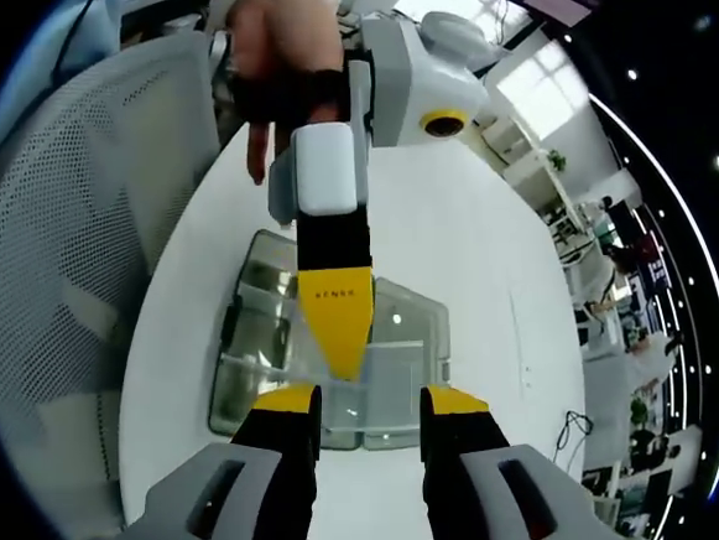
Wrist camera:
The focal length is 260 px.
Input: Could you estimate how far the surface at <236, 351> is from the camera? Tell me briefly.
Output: About 194 millimetres from the camera.
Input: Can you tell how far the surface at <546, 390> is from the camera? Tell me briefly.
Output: 438 millimetres or so.
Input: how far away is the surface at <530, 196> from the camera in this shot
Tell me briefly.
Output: Looks like 3125 millimetres.
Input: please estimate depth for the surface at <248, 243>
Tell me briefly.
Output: Roughly 240 millimetres from the viewpoint.
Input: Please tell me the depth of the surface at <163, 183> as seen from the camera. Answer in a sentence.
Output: The depth is 197 millimetres.
